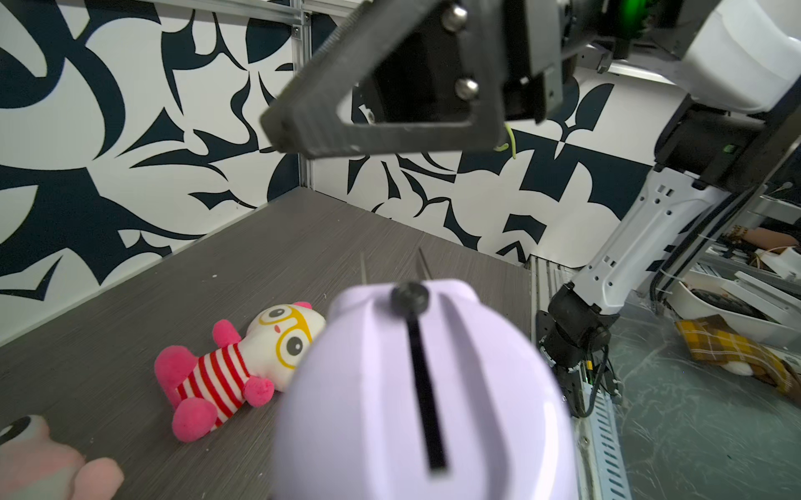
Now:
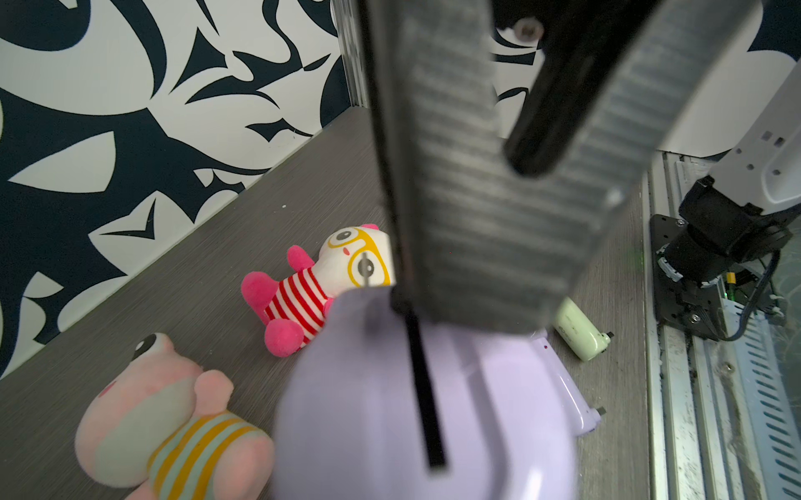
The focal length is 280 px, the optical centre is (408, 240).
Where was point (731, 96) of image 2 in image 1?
[582, 228]
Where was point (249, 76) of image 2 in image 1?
[204, 151]
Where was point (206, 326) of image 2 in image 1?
[92, 408]
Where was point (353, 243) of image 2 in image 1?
[285, 321]
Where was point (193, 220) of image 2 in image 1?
[100, 282]
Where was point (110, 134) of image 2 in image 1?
[34, 187]
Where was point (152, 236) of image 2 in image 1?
[41, 297]
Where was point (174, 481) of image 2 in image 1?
out of view
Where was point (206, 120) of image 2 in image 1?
[148, 184]
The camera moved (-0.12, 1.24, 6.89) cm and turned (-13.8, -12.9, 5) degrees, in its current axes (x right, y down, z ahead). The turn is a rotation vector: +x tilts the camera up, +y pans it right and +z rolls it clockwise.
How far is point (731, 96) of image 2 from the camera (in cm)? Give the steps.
In image 1: (582, 228)
Lens distortion: small, but non-square pixels can throw off triangulation
Estimated depth ≈ 51.2 cm
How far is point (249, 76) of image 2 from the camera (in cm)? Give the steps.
In image 1: (204, 151)
Lens distortion: small, but non-square pixels can throw off triangulation
Estimated depth ≈ 55.5 cm
